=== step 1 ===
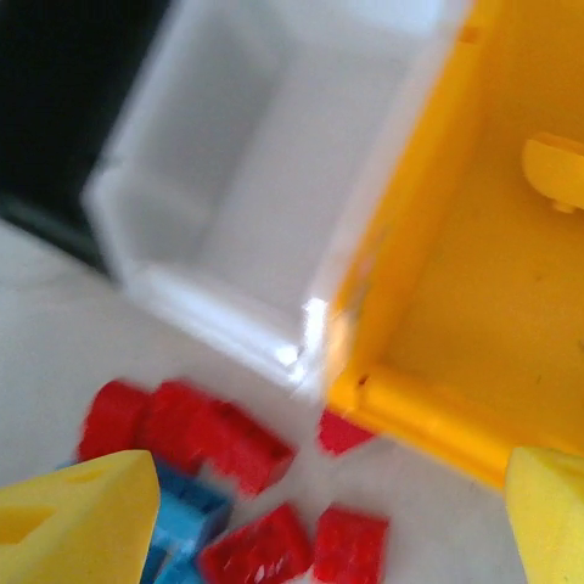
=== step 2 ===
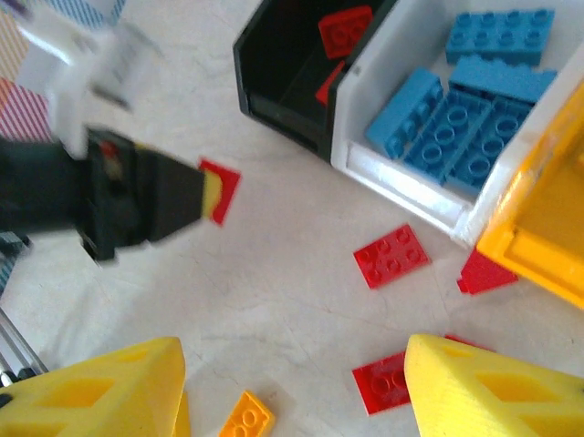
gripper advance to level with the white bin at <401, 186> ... 16.2 centimeters
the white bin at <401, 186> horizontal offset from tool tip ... 7.6 centimeters to the right
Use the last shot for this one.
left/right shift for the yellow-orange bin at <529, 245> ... 13.2 centimeters to the right
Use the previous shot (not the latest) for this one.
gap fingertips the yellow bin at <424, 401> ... 10.1 centimeters
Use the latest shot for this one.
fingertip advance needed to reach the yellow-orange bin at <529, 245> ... 10.3 centimeters
